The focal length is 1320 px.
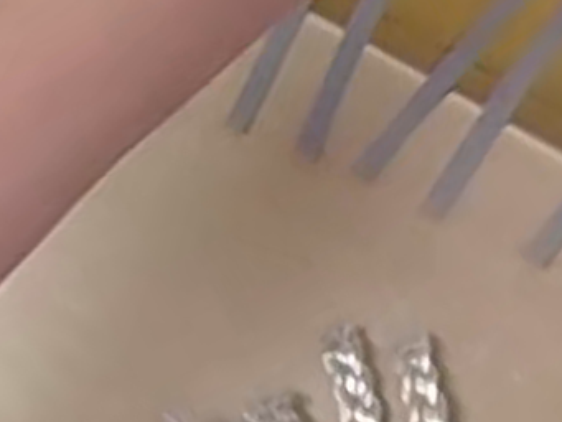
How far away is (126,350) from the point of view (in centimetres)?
40.7

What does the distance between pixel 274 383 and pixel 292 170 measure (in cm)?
7.0

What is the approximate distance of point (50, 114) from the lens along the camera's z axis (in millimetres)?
318

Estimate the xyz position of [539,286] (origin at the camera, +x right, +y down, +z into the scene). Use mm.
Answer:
(76, 22, 385)

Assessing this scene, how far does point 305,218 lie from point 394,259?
0.032 m

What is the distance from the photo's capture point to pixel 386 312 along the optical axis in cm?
39.1

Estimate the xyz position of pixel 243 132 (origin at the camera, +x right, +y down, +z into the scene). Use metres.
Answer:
(-0.012, -0.025, 0.431)

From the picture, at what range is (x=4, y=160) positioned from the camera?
1.037 ft

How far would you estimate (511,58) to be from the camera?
422 mm

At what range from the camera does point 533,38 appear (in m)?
0.423

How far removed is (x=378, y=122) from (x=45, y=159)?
5.19 inches

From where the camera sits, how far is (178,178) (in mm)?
428

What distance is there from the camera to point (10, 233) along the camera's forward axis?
0.326m

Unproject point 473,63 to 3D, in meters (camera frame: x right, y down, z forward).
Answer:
(0.062, -0.048, 0.423)

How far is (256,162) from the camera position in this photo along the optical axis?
427 millimetres
